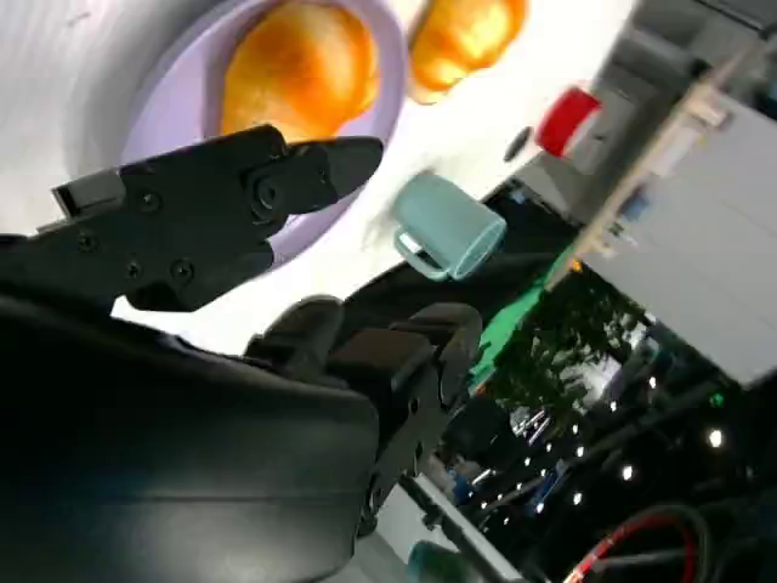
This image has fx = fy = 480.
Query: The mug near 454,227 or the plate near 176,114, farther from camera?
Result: The mug is the more distant one.
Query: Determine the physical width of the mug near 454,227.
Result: Somewhere near 116 millimetres.
